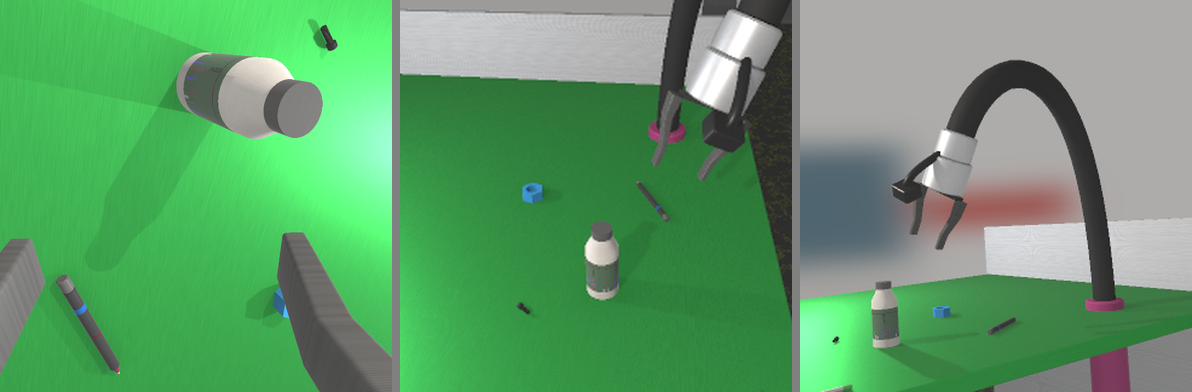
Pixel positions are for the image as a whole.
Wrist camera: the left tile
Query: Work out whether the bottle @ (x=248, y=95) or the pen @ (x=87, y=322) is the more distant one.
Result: The pen.
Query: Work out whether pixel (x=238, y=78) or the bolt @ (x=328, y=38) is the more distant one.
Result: The bolt @ (x=328, y=38).
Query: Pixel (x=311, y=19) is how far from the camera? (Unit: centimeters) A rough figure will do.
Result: 31 cm.
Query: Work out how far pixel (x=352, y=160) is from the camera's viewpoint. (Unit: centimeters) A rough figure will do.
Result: 40 cm.
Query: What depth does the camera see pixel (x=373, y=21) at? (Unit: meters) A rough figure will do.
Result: 0.34 m.
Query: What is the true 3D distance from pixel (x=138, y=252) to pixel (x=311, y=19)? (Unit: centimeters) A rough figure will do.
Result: 26 cm.
